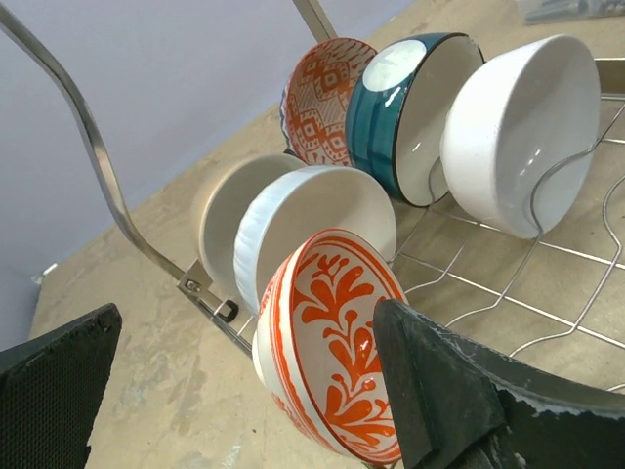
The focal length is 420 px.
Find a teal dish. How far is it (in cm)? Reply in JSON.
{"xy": [414, 77], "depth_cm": 25.3}
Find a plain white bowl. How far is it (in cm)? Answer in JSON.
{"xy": [322, 197], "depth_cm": 26.6}
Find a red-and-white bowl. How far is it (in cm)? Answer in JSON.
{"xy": [313, 352], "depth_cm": 22.3}
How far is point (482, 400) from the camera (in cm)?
8.1
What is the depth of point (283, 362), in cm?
17.8
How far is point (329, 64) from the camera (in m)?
0.35
